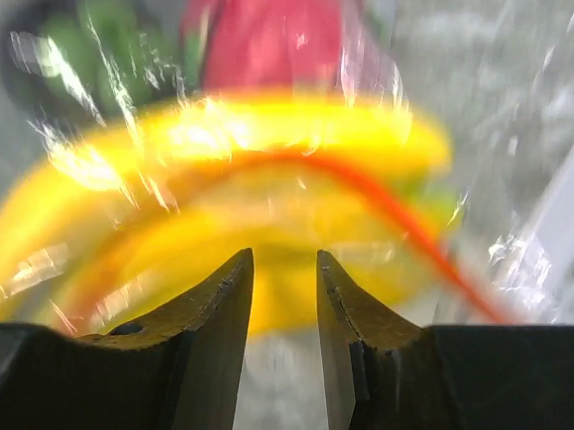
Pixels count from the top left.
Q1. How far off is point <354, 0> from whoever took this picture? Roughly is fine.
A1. 24 centimetres

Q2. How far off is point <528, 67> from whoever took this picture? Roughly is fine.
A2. 22 centimetres

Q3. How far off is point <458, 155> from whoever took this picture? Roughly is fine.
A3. 23 centimetres

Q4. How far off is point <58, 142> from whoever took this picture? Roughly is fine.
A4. 28 centimetres

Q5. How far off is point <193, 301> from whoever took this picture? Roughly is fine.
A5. 9 centimetres

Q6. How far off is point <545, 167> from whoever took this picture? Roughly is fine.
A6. 22 centimetres

